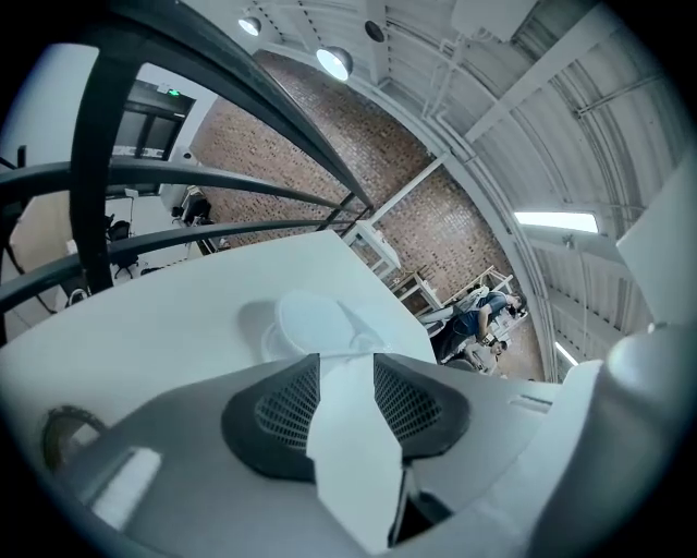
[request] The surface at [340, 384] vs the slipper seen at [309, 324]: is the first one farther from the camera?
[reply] No.
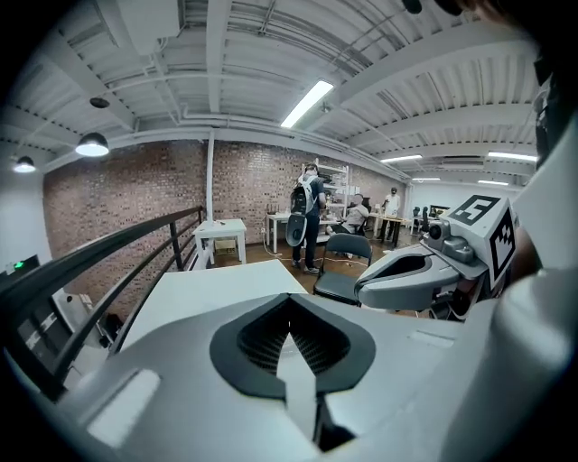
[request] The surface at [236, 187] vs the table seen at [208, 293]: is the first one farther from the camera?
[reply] Yes.
